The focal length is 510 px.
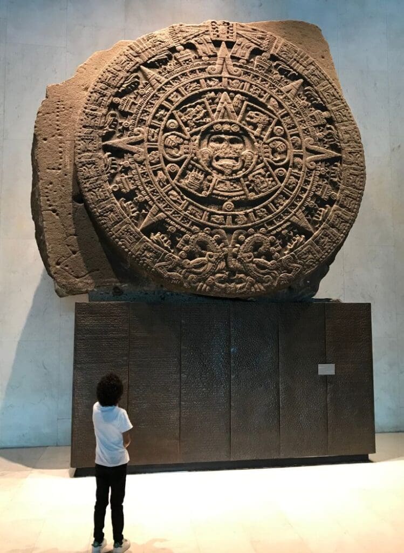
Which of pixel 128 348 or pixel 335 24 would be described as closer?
pixel 128 348

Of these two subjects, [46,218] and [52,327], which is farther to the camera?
[52,327]

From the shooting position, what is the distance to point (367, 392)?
3.71 m

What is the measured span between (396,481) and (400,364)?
2200 mm

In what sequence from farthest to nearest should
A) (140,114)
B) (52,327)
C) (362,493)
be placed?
(52,327) > (140,114) > (362,493)

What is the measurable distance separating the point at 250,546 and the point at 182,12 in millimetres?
4862

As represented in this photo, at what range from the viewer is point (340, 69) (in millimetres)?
5387

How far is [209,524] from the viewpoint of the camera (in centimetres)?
255

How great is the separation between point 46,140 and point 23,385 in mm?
2248

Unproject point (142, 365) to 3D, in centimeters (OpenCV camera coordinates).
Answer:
(-41, 60, 343)

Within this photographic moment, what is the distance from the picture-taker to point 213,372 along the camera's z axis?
350cm

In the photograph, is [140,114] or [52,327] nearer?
[140,114]

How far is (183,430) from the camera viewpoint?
11.2 ft

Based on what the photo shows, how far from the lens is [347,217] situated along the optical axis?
3758 mm

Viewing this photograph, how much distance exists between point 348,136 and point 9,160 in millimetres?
3044

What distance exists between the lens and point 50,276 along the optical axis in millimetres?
3547

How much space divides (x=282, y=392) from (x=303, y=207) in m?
1.34

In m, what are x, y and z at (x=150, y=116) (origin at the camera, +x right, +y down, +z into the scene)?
(-0.37, -1.13, 3.58)

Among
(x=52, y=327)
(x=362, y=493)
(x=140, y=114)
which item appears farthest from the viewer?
(x=52, y=327)

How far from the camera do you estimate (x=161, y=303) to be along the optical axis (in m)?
3.52

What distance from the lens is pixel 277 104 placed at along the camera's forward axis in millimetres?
3791

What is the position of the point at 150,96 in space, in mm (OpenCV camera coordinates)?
(-371, -1285, 3619)

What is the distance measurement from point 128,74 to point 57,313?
7.37ft
